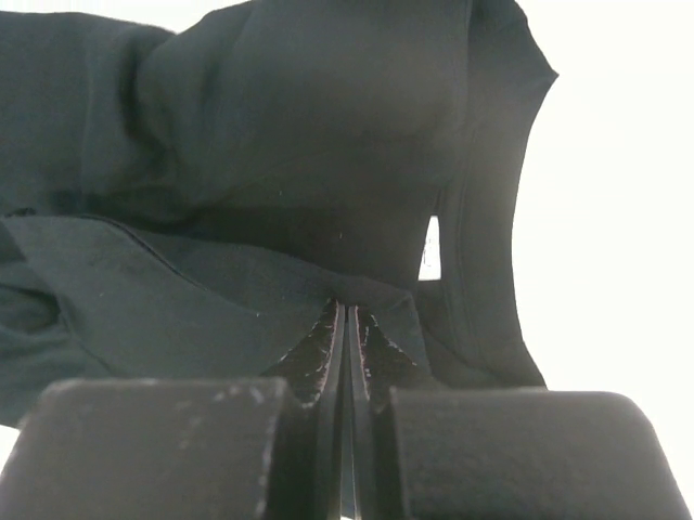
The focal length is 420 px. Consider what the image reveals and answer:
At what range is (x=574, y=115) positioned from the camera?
204 millimetres

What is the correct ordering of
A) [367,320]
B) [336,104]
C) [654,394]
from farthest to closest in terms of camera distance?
1. [654,394]
2. [336,104]
3. [367,320]

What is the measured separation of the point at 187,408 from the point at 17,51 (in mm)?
269

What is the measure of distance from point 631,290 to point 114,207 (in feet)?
0.929

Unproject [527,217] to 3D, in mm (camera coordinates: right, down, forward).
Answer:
(92, -23, 218)

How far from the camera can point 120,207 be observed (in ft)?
0.742

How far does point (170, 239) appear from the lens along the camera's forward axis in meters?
0.225

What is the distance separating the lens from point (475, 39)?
19.7cm

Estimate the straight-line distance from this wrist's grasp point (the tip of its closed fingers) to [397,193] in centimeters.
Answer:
8.9

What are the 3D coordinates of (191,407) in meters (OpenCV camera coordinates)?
(-0.012, 0.011, 0.032)

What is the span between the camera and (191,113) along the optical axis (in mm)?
205

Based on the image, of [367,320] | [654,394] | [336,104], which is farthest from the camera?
[654,394]

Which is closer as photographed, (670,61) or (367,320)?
(367,320)

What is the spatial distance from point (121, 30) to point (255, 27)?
0.249ft

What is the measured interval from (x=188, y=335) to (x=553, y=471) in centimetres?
21.1

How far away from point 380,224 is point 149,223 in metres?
0.128

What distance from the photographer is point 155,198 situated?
22.5 cm

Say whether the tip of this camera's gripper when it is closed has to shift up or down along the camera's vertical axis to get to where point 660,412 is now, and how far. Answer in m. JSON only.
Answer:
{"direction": "down", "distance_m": 0.070}

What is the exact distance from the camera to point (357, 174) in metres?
0.213

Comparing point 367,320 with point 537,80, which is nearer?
point 367,320

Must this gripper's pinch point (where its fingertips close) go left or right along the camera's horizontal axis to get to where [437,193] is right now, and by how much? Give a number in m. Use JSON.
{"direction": "right", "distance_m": 0.047}

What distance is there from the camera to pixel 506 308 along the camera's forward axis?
226 millimetres

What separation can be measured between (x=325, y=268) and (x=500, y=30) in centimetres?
14.4

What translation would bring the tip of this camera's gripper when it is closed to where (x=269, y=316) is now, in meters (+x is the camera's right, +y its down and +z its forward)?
(-0.039, 0.011, 0.061)

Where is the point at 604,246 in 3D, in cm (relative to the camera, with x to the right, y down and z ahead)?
(13.3, -0.7, 21.8)

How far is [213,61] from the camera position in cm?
19.8
